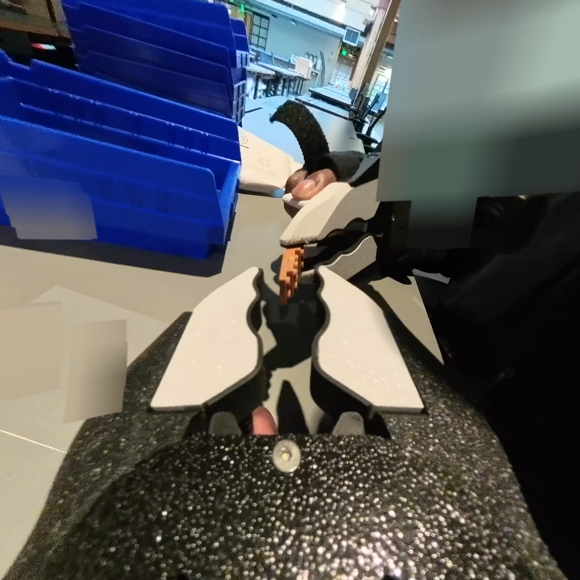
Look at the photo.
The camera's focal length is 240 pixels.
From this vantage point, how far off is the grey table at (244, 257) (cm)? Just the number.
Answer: 29.8
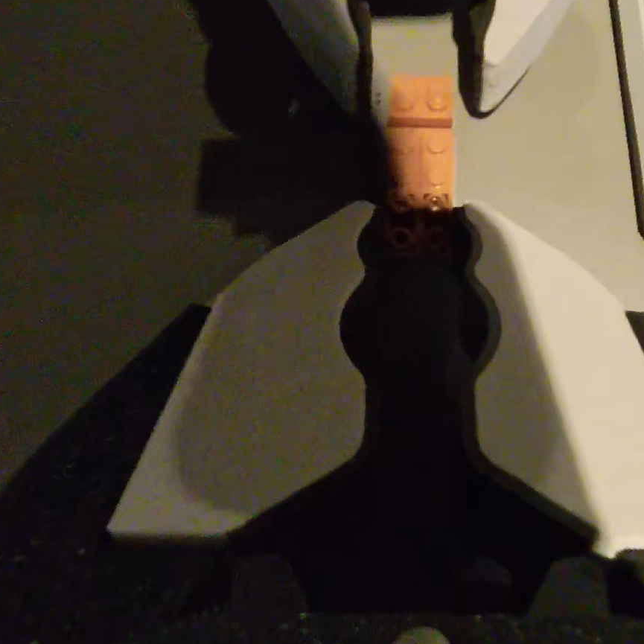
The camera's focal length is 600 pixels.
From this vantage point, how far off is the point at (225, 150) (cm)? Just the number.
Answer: 15.6
